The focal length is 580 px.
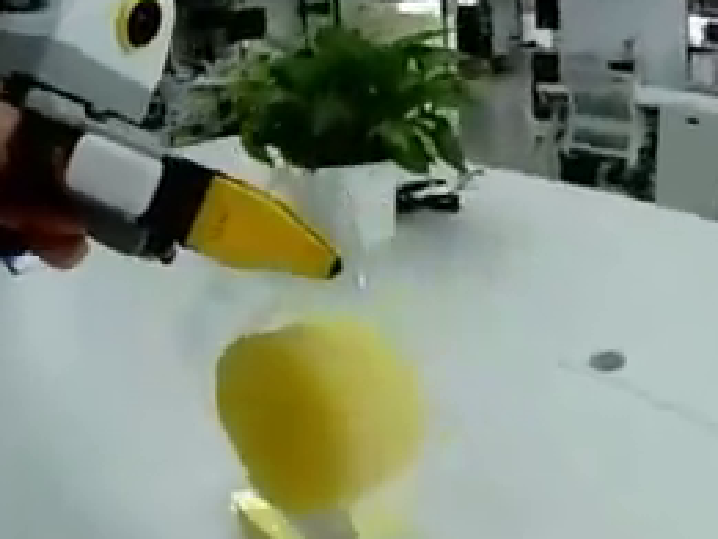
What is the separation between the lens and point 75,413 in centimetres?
51.2

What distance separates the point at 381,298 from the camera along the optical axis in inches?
27.58

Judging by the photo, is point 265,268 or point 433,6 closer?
point 265,268

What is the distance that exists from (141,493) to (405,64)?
24.74 inches

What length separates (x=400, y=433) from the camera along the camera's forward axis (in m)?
0.21

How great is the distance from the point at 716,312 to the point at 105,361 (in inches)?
28.36

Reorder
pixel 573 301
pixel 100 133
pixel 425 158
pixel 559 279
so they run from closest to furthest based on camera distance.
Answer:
pixel 100 133
pixel 573 301
pixel 559 279
pixel 425 158

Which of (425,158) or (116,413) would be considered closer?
(116,413)

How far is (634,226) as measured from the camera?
90.4 centimetres

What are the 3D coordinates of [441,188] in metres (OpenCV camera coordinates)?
(0.149, -0.149, 1.048)

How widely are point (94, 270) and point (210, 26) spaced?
5.39 metres

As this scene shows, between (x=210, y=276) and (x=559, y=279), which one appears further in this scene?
(x=210, y=276)

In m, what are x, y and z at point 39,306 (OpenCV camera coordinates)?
(-0.470, 0.045, 0.767)

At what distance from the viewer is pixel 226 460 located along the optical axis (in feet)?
1.45

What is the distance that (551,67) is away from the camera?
197.01 inches

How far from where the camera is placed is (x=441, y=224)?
94.8cm

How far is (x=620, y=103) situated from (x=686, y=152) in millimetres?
485

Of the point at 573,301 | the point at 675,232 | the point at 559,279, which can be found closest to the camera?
the point at 573,301

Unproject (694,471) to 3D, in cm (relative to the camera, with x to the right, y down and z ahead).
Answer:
(26.3, 15.0, 37.9)

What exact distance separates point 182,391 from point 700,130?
2.99 m

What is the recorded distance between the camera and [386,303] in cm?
68.7

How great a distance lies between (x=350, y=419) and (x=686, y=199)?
315.1 centimetres

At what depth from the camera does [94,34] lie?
0.20m
